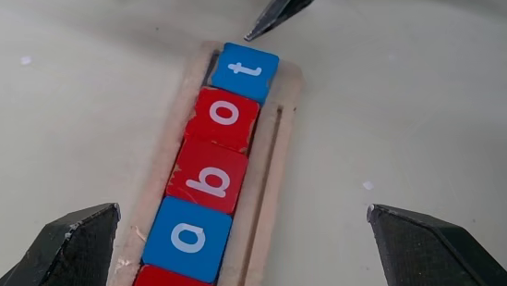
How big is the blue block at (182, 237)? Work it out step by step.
Real size ≈ 3.0 cm
Edges: (152, 228), (223, 250)
Size in pixels = √((223 − 152)² + (250 − 228)²) = 74 px
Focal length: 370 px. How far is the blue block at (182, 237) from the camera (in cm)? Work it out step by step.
Depth = focal length × real size ÷ size in pixels = 370 × 3.0 ÷ 74 = 15.0 cm
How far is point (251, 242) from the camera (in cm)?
15.4
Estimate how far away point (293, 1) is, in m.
0.18
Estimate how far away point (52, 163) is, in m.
0.16
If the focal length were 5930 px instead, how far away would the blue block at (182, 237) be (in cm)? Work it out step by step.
Depth = focal length × real size ÷ size in pixels = 5930 × 3.0 ÷ 74 = 240.4 cm
